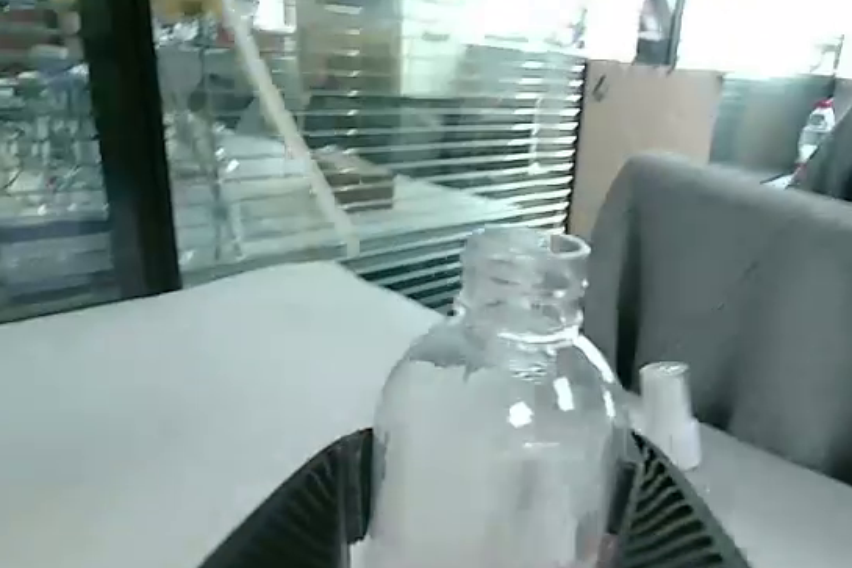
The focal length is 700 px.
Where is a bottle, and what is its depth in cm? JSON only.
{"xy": [501, 427], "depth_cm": 11.6}
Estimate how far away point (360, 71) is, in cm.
88.1
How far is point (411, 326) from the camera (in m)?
0.636
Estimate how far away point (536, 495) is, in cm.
11.9
